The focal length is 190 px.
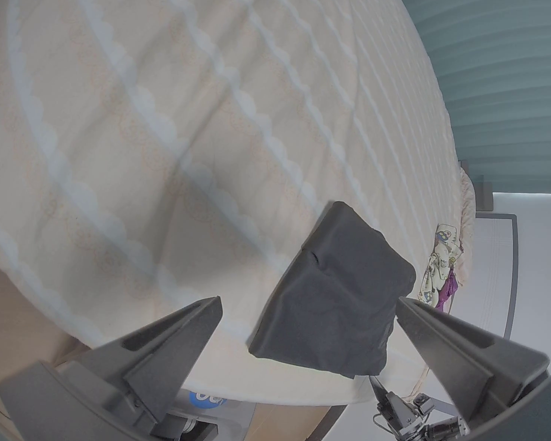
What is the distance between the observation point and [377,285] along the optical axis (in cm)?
25.2

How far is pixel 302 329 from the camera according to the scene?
19.7cm

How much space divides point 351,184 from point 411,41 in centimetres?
78.4

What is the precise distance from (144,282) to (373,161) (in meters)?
0.333

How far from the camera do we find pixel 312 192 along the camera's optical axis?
21.4 cm

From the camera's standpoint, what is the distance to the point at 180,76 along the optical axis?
0.417 feet

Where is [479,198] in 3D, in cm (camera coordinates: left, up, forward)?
(-170.0, 16.4, 106.6)

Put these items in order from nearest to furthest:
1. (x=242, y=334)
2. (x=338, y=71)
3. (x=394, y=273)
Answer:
(x=242, y=334) < (x=338, y=71) < (x=394, y=273)

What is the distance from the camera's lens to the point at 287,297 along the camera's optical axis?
0.614 feet

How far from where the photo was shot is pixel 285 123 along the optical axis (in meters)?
0.187

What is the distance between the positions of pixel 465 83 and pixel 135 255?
1728 millimetres

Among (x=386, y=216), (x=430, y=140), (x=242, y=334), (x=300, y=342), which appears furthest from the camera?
(x=430, y=140)

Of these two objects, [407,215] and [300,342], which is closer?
[300,342]

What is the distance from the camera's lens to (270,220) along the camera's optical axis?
0.187 meters

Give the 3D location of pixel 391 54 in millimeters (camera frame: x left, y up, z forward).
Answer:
(-281, 428, 331)

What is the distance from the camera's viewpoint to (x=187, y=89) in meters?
0.133

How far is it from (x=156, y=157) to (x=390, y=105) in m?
0.422

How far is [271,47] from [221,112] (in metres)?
0.104

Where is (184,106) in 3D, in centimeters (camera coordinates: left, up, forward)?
(7.5, 8.8, 13.4)

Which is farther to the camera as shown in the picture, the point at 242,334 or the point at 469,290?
the point at 469,290

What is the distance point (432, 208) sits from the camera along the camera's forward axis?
50.2 cm

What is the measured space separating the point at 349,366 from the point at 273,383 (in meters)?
0.138
